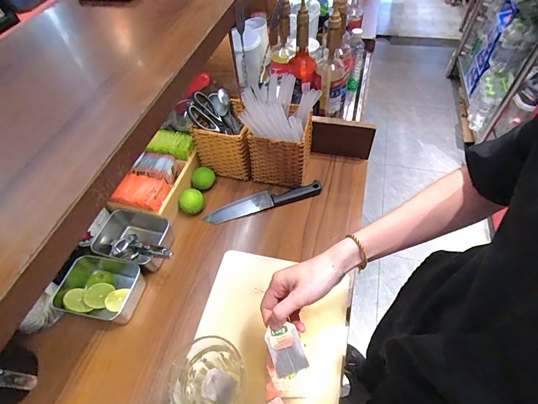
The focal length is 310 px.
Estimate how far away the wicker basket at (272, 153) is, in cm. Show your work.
Edge pixels: (310, 114), (253, 180)
Physical size: about 19.7 cm
Size in the image = sqrt((310 - 253)^2 + (180 - 114)^2) = 87 px
Depth = focal length * physical size / size in the image = 310 * 19.7 / 87 = 70.2 cm
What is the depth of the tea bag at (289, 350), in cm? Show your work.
Edge pixels: (268, 328), (286, 377)
Physical size: about 6.3 cm
Size in the image = sqrt((286 - 268)^2 + (377 - 328)^2) = 52 px
Depth = focal length * physical size / size in the image = 310 * 6.3 / 52 = 37.6 cm
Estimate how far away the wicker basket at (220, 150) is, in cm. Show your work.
Edge pixels: (196, 154), (249, 154)
Physical size: about 12.6 cm
Size in the image = 249 - 196 = 53 px
Depth = focal length * physical size / size in the image = 310 * 12.6 / 53 = 73.7 cm
